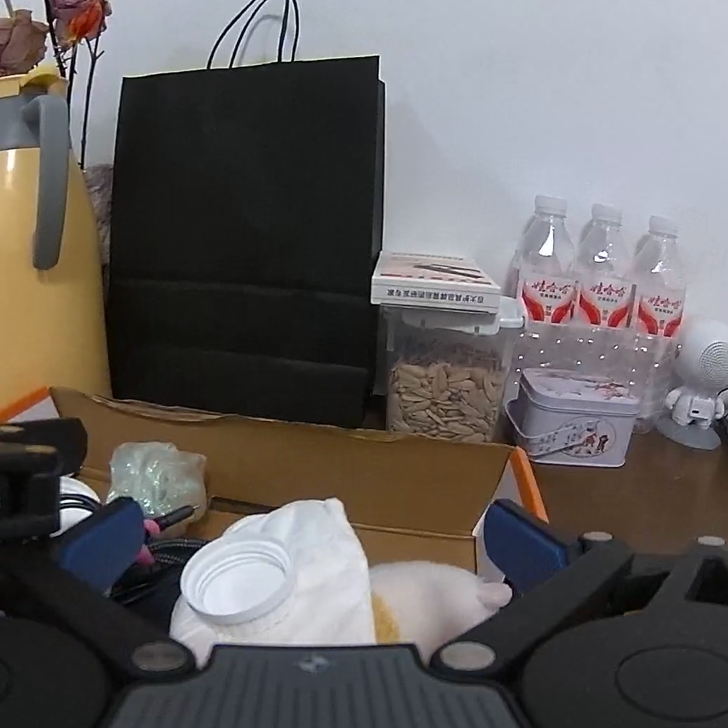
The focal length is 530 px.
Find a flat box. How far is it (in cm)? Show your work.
Pixel: (435, 288)
Edge pixels: (372, 277), (499, 287)
Apparent span = sqrt((499 - 372)**2 + (287 - 277)**2) = 127 px
True span ~ 9.6 cm
Distance from the camera = focal length * true span / apparent span = 530 * 9.6 / 127 = 40.1 cm
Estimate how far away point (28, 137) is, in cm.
32.3
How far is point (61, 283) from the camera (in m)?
0.355
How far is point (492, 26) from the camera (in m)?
0.427
